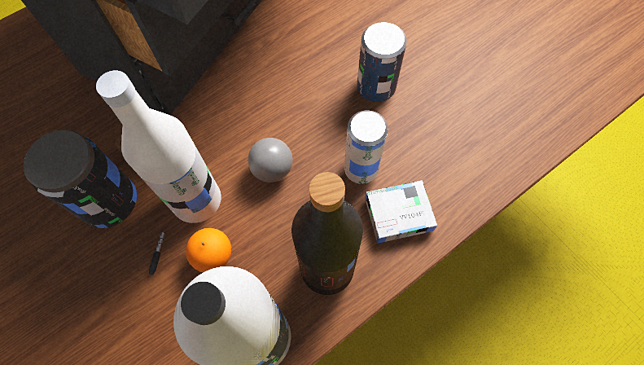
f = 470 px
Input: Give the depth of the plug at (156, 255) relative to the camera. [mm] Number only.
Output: 668
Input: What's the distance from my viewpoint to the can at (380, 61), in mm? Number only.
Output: 672
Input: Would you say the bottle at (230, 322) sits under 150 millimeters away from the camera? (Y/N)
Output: N
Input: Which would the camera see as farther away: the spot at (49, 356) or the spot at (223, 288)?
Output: spot at (49, 356)
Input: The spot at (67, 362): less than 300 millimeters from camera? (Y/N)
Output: N
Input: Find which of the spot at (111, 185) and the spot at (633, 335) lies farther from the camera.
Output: spot at (633, 335)
